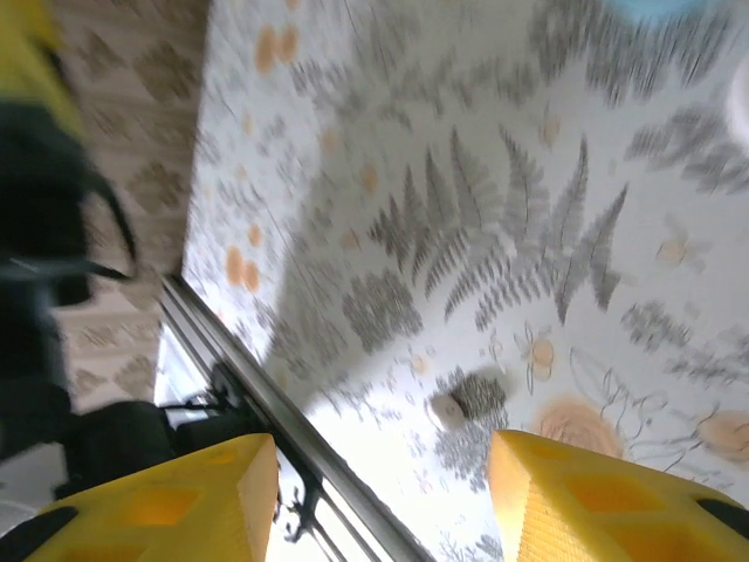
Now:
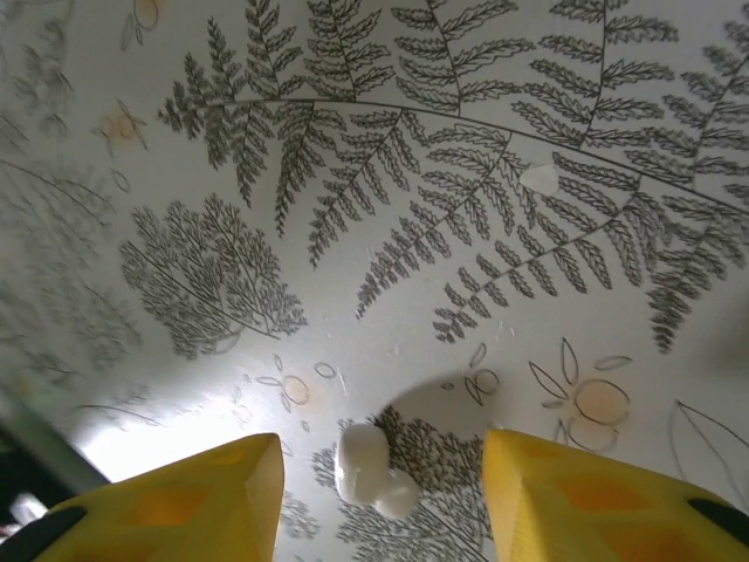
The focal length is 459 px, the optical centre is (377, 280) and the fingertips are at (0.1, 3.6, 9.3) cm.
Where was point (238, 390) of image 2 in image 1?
[390, 368]
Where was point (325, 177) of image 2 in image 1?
[432, 257]
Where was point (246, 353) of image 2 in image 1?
[395, 346]
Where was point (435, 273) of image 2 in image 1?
[475, 297]
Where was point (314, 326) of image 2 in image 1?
[426, 328]
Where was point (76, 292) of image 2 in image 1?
[319, 322]
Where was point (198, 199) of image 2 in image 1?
[380, 271]
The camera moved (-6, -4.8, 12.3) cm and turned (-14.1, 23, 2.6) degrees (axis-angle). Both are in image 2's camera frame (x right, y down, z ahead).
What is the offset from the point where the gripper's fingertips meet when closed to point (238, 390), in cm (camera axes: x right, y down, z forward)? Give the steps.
Match in image 1: (390, 368)
Lens distortion: small
Corrected for the turn = (390, 368) rotated by (14.1, -23, -2.6) degrees = (200, 258)
Parallax in y = 258 − 390 = -132 px
Pixels from centre = 258 − 280 = -22 px
Depth = (focal length × move down − pixels from centre × move ahead) ÷ parallax = (459 × (-4.8) − (-22) × 12.3) ÷ (-132) = (-2203.2 − (-270.6)) ÷ (-132) = -1932.6 ÷ (-132) = 14.6 cm
Right of the camera = (x − centre x) × depth ÷ focal length = (238 − 377) × 14.6 ÷ 459 = -4.4 cm
Down from the camera = (y − centre y) × depth ÷ focal length = (390 − 280) × 14.6 ÷ 459 = 3.5 cm
From the fingertips = (right, down, depth) − fingertips = (-4.4, 3.5, 14.6) − (0.1, 3.6, 9.3) = (-4.5, -0.1, 5.3) cm
Would closing now pinch that exact spot? no
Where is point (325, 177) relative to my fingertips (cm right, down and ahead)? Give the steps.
Match in image 1: (432, 257)
Lens distortion: small
Corrected for the turn = (432, 257) rotated by (14.1, -23, -2.6) degrees = (237, 137)
Parallax in x = 237 − 325 = -88 px
Pixels from centre = 237 − 377 = -140 px
Depth = (focal length × move right − pixels from centre × move ahead) ÷ parallax = (459 × (-6) − (-140) × 12.3) ÷ (-88) = (-2754 − (-1722)) ÷ (-88) = -1032 ÷ (-88) = 11.7 cm
Right of the camera = (x − centre x) × depth ÷ focal length = (325 − 377) × 11.7 ÷ 459 = -1.3 cm
Down from the camera = (y − centre y) × depth ÷ focal length = (177 − 280) × 11.7 ÷ 459 = -2.6 cm
From the fingertips = (right, down, depth) − fingertips = (-1.3, -2.6, 11.7) − (0.1, 3.6, 9.3) = (-1.4, -6.2, 2.4) cm
Would closing now pinch that exact spot? no
